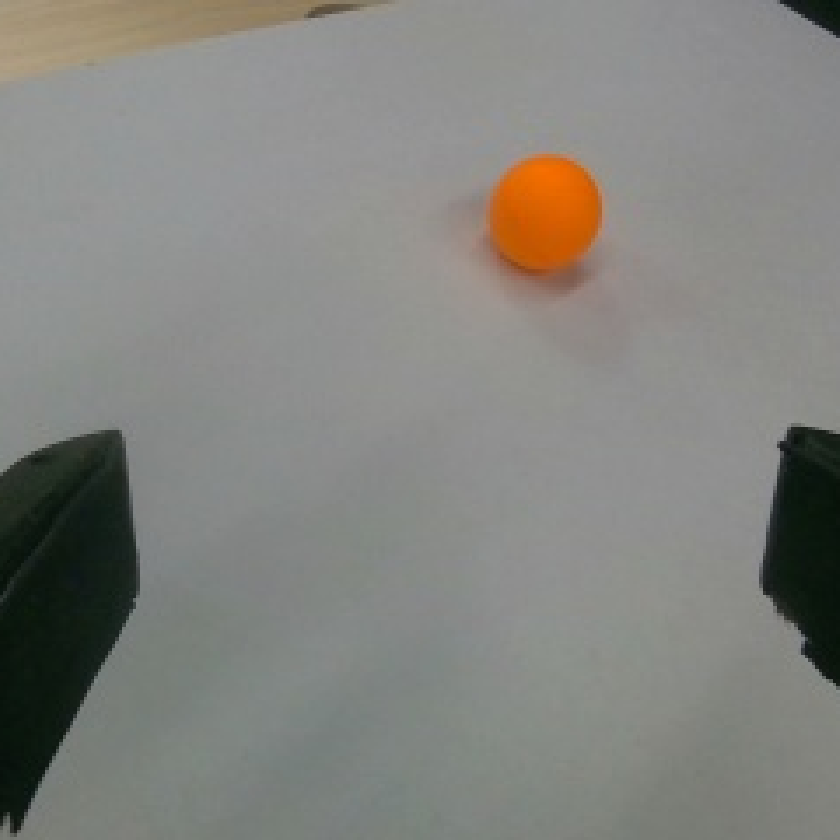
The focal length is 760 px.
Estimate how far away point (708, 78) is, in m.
0.395
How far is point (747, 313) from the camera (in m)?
0.288
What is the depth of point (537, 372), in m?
0.253
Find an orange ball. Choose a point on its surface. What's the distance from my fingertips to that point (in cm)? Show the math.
Where the fingertips would meet: pixel (440, 470), depth ≈ 11.4 cm
Orange ball: pixel (544, 211), depth ≈ 25.8 cm
Ahead = object depth - fingertip depth = 25.8 - 11.4 = 14.4 cm
Right of the fingertips ≈ 4.8 cm
Down from the fingertips ≈ -7.8 cm
Straight-line distance = √(ahead² + right² + down²) = √(14.4² + 4.8² + (-7.8)²) = 17.1 cm
